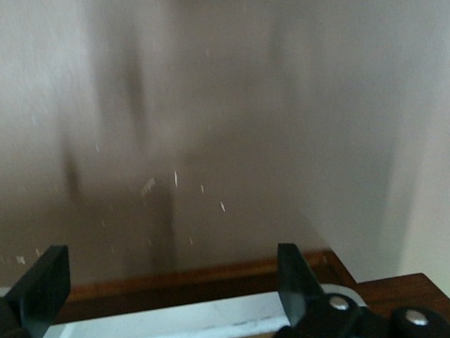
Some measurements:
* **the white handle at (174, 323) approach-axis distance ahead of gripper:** 66mm
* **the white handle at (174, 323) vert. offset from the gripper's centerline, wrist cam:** Down by 78mm
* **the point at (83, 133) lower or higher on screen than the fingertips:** Higher
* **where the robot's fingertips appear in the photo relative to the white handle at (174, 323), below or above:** Above
